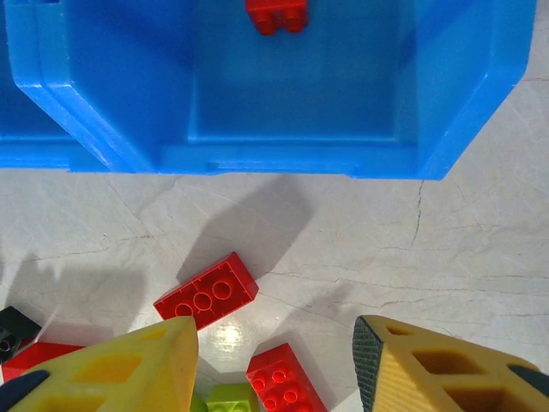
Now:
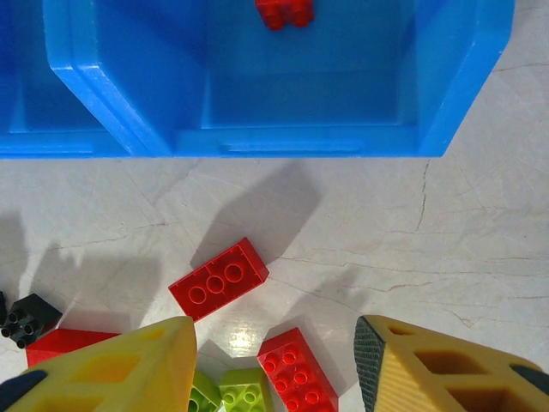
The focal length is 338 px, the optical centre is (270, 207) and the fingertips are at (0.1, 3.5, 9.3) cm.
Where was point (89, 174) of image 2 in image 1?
[68, 183]
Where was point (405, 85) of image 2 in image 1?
[402, 98]
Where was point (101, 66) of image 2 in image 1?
[74, 85]
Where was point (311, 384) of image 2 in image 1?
[301, 401]
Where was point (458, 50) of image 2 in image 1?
[467, 78]
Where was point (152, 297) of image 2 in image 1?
[136, 311]
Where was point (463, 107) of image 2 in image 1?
[468, 136]
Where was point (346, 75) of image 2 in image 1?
[342, 86]
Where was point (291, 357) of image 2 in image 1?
[281, 376]
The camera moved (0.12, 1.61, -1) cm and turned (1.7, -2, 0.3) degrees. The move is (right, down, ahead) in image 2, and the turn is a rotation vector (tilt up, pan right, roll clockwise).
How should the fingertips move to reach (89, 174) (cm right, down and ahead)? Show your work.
Same point in image 1: (68, 183)
Lens distortion: small
With the camera's turn undone = (68, 183) rotated by (-1.7, 2, -0.3) degrees = (84, 194)
Disparity in y = 194 - 174 = 20 px
Pixels from centre = 194 - 207 = -13 px
Depth = (focal length · move down - pixels from centre · move ahead) / disparity = (338 · 1.61 - (-13) · (-1)) / 20 = (544.18 - 13) / 20 = 531.18 / 20 = 26.6 cm
Right of the camera ≈ -14.4 cm
Down from the camera ≈ -2.6 cm
Offset = (right, down, depth) - fingertips = (-14.4, -2.6, 26.6) - (0.1, 3.5, 9.3) = (-14.5, -6.1, 17.3) cm
Between the fingers? no
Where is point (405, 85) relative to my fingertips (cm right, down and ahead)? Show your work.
Same point in image 1: (402, 98)
Lens distortion: small
With the camera's turn undone = (402, 98) rotated by (-1.7, 2, -0.3) degrees = (414, 107)
Disparity in y = 107 - 85 = 22 px
Pixels from centre = 107 - 207 = -100 px
Depth = (focal length · move down - pixels from centre · move ahead) / disparity = (338 · 1.61 - (-100) · (-1)) / 22 = (544.18 - 100) / 22 = 444.18 / 22 = 20.2 cm
Right of the camera = (x - centre x) · depth / focal length = (405 - 270) · 20.2 / 338 = 8.1 cm
Down from the camera = (y - centre y) · depth / focal length = (85 - 207) · 20.2 / 338 = -7.3 cm
Offset = (right, down, depth) - fingertips = (8.1, -7.3, 20.2) - (0.1, 3.5, 9.3) = (8.0, -10.8, 10.9) cm
Between the fingers? no
